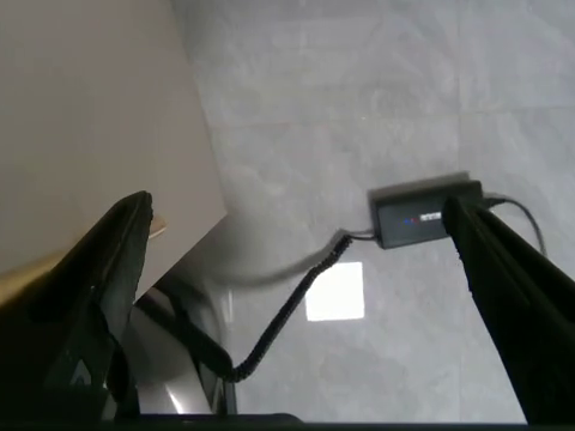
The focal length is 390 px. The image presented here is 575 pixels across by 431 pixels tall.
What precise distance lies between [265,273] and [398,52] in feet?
1.579

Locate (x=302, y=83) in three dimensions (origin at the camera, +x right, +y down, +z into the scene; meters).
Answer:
(0.027, -0.238, 0.704)

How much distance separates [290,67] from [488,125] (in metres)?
0.379

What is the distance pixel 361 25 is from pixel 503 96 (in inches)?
11.52

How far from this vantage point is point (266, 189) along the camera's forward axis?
73.4 cm

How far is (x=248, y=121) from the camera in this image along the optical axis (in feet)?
2.320

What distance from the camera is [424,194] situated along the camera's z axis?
0.719 metres

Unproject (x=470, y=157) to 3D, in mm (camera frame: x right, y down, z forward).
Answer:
(338, -108, 737)

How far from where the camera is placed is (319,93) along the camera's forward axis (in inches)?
27.84

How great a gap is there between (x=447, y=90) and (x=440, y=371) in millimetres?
559

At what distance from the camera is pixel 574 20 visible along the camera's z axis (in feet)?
2.372

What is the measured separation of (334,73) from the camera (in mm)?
705

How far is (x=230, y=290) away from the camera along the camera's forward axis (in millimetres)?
786

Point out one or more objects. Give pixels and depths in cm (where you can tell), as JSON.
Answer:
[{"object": "black adapter", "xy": [424, 216], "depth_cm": 72.0}, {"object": "cabinet door", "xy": [32, 132]}]

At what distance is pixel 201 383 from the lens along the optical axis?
0.604 m
